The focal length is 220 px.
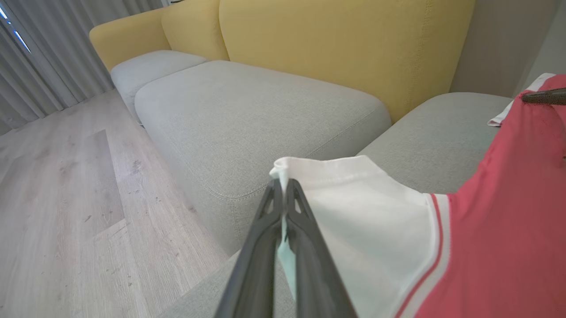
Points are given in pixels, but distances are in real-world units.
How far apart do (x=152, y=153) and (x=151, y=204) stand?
449 millimetres

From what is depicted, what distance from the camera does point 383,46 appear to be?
57.0 cm

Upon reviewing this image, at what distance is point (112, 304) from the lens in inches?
24.65

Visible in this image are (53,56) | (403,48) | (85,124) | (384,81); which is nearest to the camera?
(403,48)

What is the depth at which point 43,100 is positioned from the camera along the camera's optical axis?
7.380 ft

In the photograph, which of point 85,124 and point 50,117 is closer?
point 85,124

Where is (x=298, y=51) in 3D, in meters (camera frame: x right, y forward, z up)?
(0.059, 0.814, 0.447)

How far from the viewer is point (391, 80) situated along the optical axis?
1.975 ft

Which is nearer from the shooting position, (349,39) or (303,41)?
(349,39)

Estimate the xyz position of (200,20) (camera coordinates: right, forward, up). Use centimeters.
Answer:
(-51.4, 130.9, 91.9)

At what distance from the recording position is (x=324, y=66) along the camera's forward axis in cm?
75.3

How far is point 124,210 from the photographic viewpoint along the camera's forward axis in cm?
92.4

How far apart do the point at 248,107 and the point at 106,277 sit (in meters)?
0.740

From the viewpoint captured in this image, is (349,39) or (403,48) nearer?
(403,48)

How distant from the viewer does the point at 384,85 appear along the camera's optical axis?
0.621 meters

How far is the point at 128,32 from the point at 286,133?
2212 millimetres

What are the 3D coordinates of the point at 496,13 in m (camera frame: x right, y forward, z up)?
(0.596, 0.558, 0.433)

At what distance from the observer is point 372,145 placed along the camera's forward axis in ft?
1.421

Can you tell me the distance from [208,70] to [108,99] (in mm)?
1991

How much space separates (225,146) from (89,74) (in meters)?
3.033

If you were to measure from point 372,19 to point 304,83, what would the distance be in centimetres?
25.8

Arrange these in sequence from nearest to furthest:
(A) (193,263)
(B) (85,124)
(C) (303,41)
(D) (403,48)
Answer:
(D) (403,48)
(A) (193,263)
(C) (303,41)
(B) (85,124)

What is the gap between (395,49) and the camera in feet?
1.810
